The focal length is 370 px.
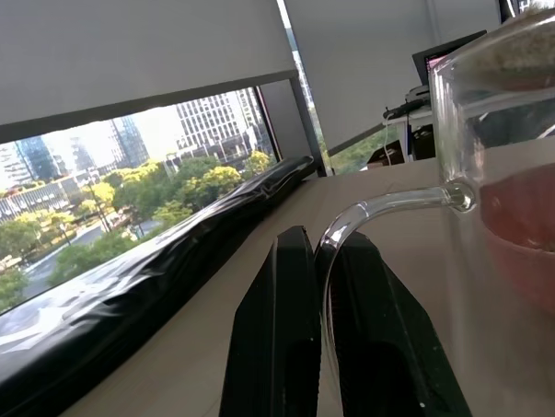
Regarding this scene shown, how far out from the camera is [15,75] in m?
0.45

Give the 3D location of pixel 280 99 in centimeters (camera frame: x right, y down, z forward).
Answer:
(0.9, -28.7, 95.9)

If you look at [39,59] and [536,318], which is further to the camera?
[39,59]

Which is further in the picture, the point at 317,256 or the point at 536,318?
the point at 536,318

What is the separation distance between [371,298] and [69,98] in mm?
550

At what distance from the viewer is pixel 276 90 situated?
95.1cm

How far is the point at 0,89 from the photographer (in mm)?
434

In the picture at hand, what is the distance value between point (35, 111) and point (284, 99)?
2.030ft

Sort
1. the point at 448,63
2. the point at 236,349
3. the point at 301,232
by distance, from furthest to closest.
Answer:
the point at 448,63 → the point at 301,232 → the point at 236,349

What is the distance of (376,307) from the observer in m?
0.07

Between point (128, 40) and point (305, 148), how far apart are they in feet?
1.77

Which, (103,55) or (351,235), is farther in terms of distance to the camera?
(103,55)

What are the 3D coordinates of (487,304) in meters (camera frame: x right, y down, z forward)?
(0.088, 0.040, 0.152)

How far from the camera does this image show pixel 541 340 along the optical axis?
0.13m

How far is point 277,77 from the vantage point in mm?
892

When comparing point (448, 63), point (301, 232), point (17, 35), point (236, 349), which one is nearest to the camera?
point (236, 349)

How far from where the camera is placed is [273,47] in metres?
0.87

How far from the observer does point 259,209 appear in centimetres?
46.4

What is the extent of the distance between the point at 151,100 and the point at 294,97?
44.9 cm

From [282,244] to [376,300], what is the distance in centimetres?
2.5

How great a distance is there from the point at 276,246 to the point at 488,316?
112 millimetres

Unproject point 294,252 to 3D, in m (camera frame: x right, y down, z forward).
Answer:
(0.004, 0.010, 0.080)

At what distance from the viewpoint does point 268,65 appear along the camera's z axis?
859 mm
